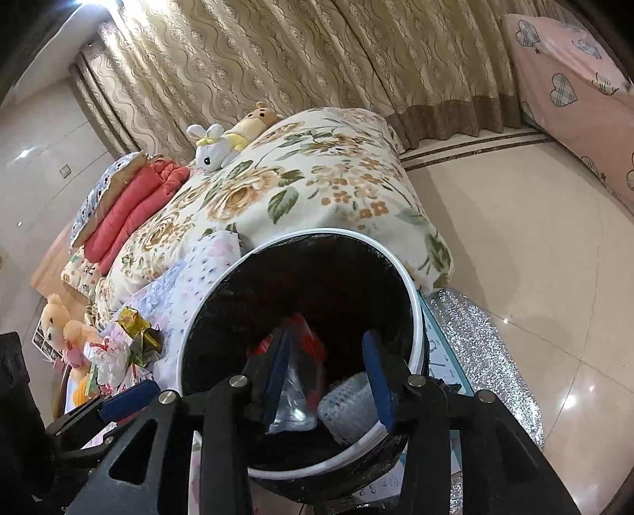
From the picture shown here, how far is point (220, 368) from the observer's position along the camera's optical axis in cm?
20.9

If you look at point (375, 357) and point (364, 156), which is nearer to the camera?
point (375, 357)

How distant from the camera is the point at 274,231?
400 mm

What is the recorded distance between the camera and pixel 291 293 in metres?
0.252

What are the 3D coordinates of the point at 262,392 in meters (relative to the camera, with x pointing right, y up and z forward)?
(-0.021, -0.041, 0.074)

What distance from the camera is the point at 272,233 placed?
1.325 ft

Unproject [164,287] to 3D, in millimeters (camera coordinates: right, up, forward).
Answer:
(-295, -30, 387)

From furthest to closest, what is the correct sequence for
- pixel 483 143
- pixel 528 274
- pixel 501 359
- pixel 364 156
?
pixel 483 143 > pixel 528 274 > pixel 364 156 > pixel 501 359

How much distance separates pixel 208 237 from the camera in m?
0.418

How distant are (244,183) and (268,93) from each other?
1.068 meters

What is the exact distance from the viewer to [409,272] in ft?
1.243

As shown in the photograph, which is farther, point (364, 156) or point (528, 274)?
point (528, 274)

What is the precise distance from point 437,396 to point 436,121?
5.119 feet

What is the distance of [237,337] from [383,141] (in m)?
0.676

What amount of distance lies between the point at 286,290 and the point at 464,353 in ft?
1.062

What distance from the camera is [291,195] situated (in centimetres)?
37.7

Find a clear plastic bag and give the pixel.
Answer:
(293, 396)

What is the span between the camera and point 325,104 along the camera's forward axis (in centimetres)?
114.2

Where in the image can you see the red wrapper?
(307, 337)
